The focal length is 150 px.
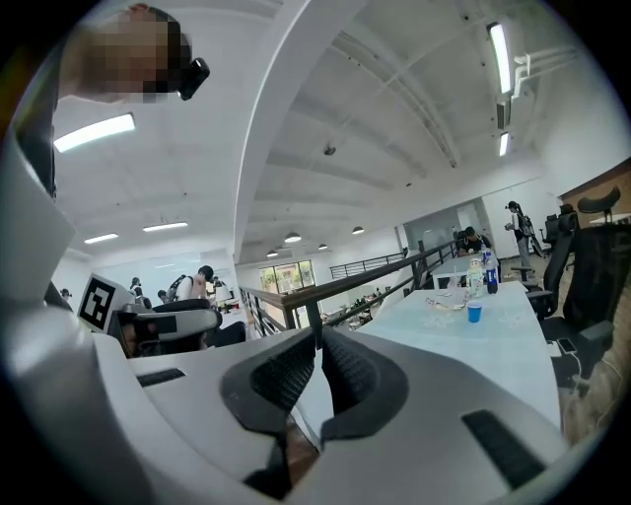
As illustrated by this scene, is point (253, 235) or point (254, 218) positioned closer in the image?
point (254, 218)

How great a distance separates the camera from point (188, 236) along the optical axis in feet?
13.33

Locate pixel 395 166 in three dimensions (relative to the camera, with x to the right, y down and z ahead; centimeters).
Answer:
(244.1, -275.3, 405.7)

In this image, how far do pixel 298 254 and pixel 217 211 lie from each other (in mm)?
3806

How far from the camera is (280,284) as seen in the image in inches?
250.03

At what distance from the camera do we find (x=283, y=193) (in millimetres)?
4462

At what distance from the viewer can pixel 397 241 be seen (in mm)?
5999

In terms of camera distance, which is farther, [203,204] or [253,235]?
[253,235]

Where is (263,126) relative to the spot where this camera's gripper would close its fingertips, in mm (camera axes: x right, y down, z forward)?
(-401, -983, 765)

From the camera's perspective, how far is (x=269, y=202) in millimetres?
4490

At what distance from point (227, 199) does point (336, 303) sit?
19.052 feet

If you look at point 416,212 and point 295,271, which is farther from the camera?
point 295,271

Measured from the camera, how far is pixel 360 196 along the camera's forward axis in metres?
5.73

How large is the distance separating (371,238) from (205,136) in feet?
22.14

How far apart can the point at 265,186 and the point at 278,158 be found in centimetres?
103.6

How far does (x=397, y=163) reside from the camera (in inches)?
154.00

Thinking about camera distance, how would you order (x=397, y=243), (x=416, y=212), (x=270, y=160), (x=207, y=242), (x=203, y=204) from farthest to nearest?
(x=397, y=243) → (x=416, y=212) → (x=207, y=242) → (x=203, y=204) → (x=270, y=160)

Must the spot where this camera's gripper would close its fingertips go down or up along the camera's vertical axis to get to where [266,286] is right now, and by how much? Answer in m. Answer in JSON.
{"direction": "down", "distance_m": 1.407}

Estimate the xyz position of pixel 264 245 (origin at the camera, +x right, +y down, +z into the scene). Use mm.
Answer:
(-2436, -341, 6466)

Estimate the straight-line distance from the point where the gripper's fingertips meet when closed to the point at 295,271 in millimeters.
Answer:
6697

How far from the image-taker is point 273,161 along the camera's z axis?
3.17 metres

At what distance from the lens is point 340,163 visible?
3.70m

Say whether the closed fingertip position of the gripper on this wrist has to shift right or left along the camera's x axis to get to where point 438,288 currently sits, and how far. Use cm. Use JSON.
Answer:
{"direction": "right", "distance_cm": 150.2}

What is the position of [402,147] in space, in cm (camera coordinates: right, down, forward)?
(224.3, -282.3, 320.6)

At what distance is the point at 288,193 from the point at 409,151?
3.84 meters

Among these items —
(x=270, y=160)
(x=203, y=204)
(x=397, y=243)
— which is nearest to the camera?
(x=270, y=160)

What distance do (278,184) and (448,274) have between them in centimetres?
433.8
